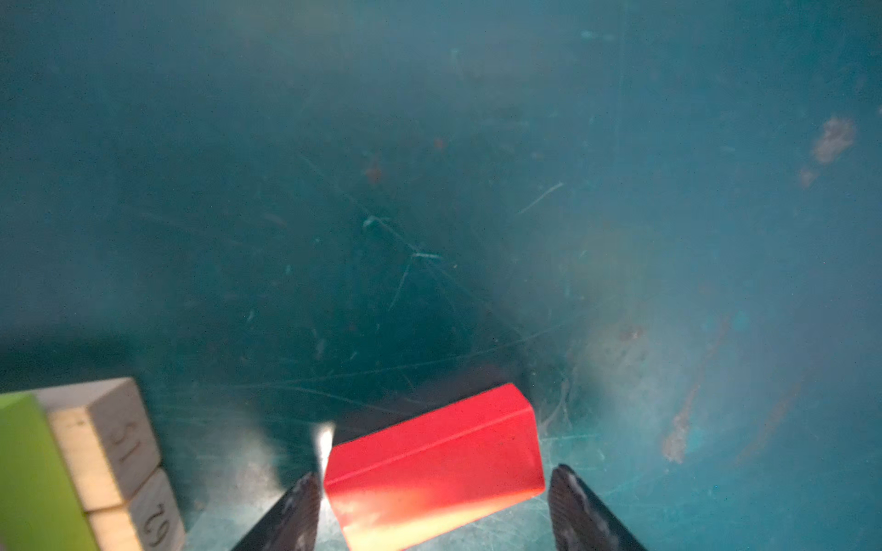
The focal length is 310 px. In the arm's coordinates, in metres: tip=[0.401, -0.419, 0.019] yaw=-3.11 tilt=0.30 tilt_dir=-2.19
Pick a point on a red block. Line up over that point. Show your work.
Red block: at (434, 467)
Spot straight below the gripper: (433, 476)
Offset right in the image ≈ -0.002 m
Offset up in the image ≈ 0.011 m
Image right, in the arm's axes = (cos(yaw), sin(yaw)) = (cos(-3.11), sin(-3.11)) = (-1.000, -0.032)
Image up, in the arm's axes = (-sin(yaw), cos(yaw)) = (0.032, -1.000)
Move = offset right · image right + offset up · image up = -0.002 · (-1.000, -0.032) + 0.011 · (0.032, -1.000) = (0.002, -0.011) m
Target = tip + move = (0.401, -0.419) + (0.002, -0.011) = (0.403, -0.430) m
Length of the move = √(0.002² + (-0.011)²) = 0.011 m
Already lined up (within 0.02 m)? 0.011 < 0.02, so yes
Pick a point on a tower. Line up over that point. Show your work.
Tower: at (108, 439)
Spot straight below the gripper: (433, 476)
Offset right in the image ≈ -0.077 m
Offset up in the image ≈ 0.025 m
Image right, in the arm's axes = (cos(yaw), sin(yaw)) = (cos(-3.11), sin(-3.11)) = (-1.000, -0.032)
Image up, in the arm's axes = (-sin(yaw), cos(yaw)) = (0.032, -1.000)
Move = offset right · image right + offset up · image up = -0.077 · (-1.000, -0.032) + 0.025 · (0.032, -1.000) = (0.078, -0.023) m
Target = tip + move = (0.401, -0.419) + (0.078, -0.023) = (0.479, -0.442) m
Length of the move = √(0.078² + (-0.023)²) = 0.081 m
Already lined up (within 0.02 m)? 0.081 ≥ 0.02, so no
